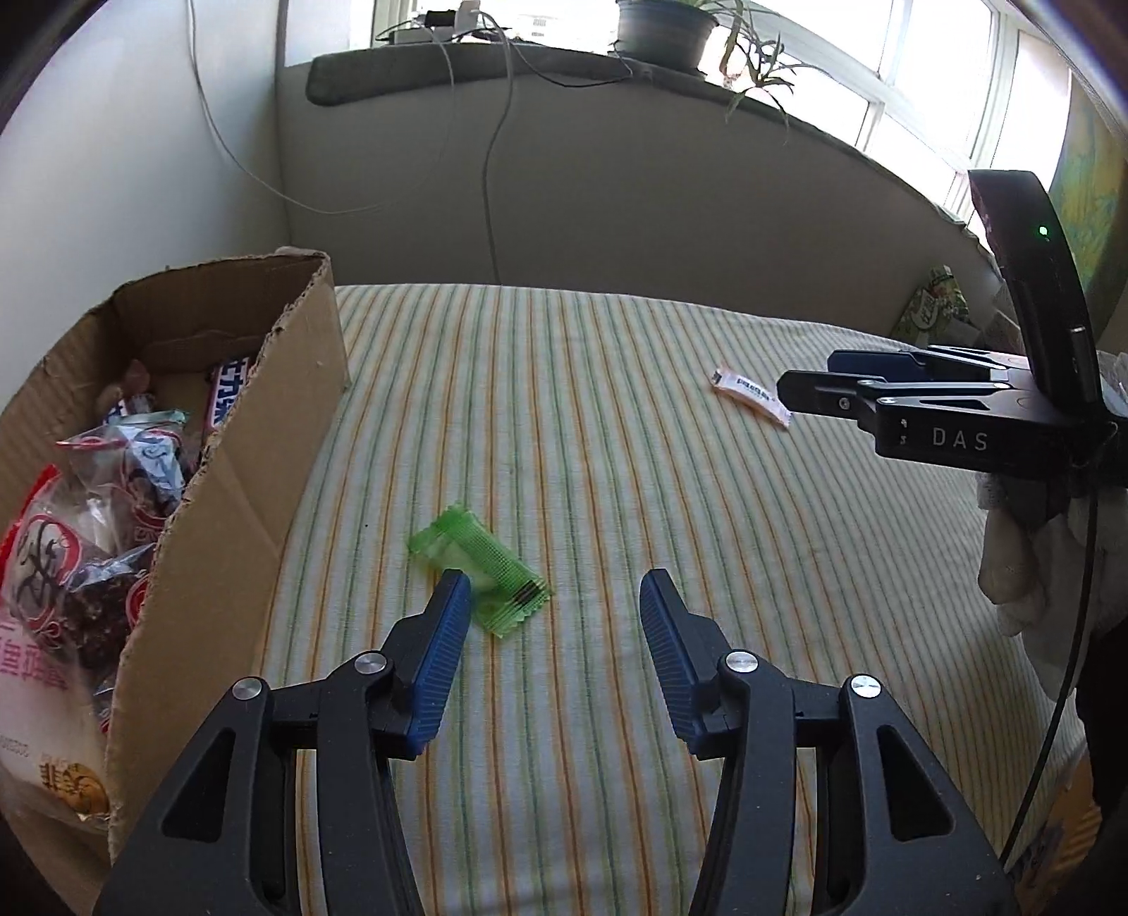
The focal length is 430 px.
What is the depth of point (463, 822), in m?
0.084
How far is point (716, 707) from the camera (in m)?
0.068
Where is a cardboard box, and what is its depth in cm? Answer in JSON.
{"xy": [276, 306], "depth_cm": 15.4}
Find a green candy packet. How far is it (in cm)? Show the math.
Position in the image: (507, 590)
Edges: (433, 522), (527, 617)
Size in pixels = √((527 − 433)² + (617 − 522)²) = 134 px
Physical size ≈ 4.3 cm
Distance = focal length × physical size ÷ size in pixels = 430 × 4.3 ÷ 134 = 13.8 cm
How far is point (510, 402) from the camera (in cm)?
18.6
